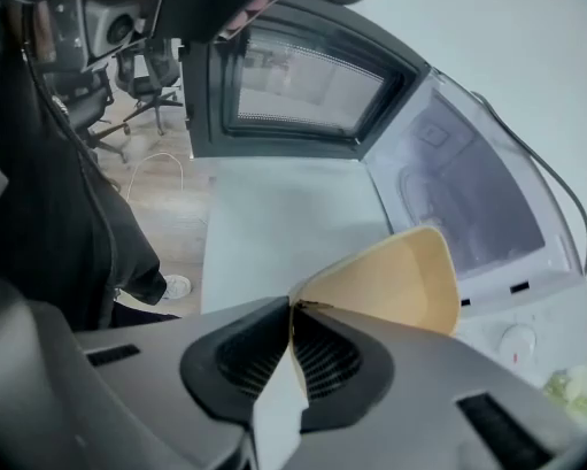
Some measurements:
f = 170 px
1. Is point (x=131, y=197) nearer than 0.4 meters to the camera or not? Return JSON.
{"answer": false}
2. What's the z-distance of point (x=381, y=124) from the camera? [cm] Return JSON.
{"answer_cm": 26.9}
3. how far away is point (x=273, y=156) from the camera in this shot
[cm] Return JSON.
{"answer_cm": 28.6}
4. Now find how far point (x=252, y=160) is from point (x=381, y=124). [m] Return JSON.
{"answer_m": 0.256}
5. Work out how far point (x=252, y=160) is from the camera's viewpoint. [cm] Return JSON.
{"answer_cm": 27.0}
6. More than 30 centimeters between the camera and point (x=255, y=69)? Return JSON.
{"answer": false}
